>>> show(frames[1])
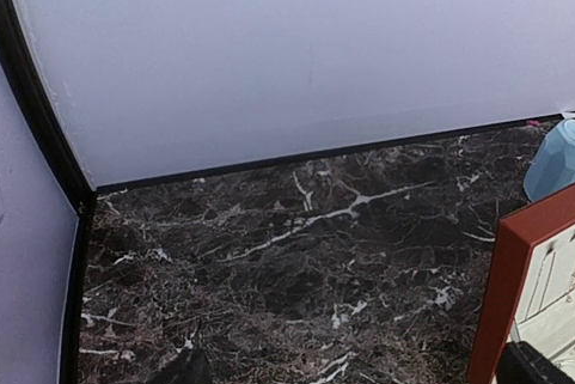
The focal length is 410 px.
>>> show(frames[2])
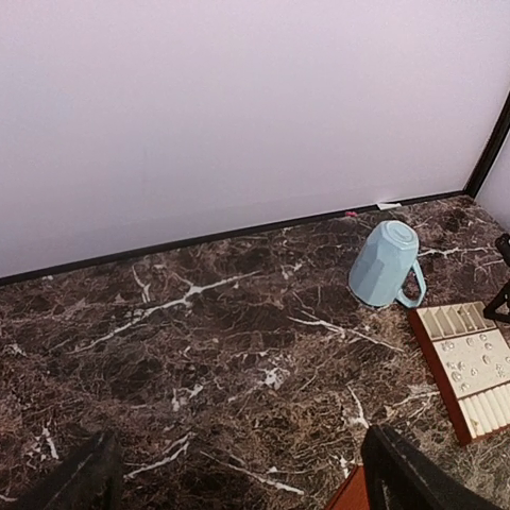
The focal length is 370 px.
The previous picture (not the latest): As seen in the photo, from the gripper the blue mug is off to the right.
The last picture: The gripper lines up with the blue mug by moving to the right.
